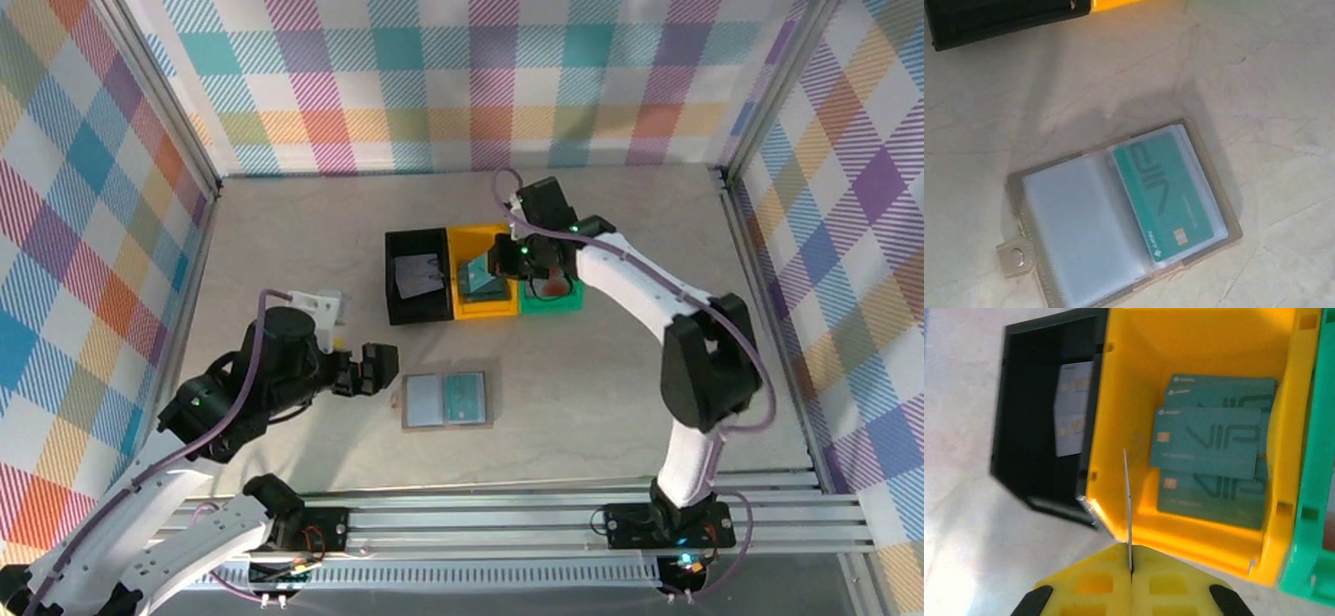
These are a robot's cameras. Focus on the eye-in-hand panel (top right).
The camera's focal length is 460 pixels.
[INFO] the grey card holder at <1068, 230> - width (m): 0.102
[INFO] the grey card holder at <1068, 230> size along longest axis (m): 0.168
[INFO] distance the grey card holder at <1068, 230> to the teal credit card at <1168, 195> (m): 0.078
